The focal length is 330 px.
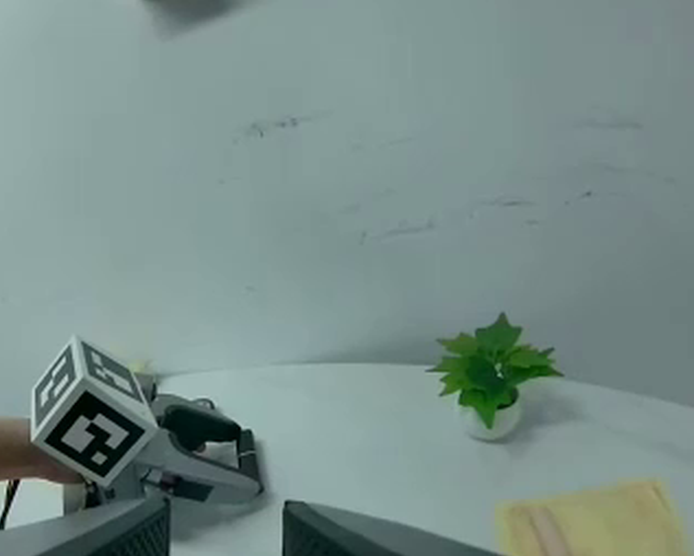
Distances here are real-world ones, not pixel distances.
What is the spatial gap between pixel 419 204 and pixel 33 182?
0.551m

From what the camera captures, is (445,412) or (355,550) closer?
(355,550)

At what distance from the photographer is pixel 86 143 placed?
0.358 m

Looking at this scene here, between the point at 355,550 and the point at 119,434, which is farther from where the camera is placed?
the point at 119,434

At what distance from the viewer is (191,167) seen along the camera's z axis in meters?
0.384

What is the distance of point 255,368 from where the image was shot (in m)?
0.469

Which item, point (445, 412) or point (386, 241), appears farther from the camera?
point (386, 241)

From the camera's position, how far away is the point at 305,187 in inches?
15.87

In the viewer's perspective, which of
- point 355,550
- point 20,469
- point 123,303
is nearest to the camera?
point 355,550

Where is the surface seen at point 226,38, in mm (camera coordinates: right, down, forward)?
(-117, -287, 343)

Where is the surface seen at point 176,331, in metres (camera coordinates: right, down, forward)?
(-0.255, 0.076, 0.450)

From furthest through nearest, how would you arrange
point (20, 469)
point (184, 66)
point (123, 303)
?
point (123, 303) > point (184, 66) > point (20, 469)

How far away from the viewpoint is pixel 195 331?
0.451m

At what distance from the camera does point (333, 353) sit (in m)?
0.469

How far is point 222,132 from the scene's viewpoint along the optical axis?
0.375 meters

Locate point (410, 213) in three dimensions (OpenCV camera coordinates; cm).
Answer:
(7.6, -7.7, 41.9)

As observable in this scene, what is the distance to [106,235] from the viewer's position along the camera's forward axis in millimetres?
399

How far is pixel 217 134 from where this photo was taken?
376 millimetres

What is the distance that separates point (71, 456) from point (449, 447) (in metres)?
0.324

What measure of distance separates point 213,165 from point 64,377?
308 mm

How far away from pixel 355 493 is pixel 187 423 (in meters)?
0.178

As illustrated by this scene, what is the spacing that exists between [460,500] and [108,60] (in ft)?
2.018

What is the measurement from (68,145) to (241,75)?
10.34 inches
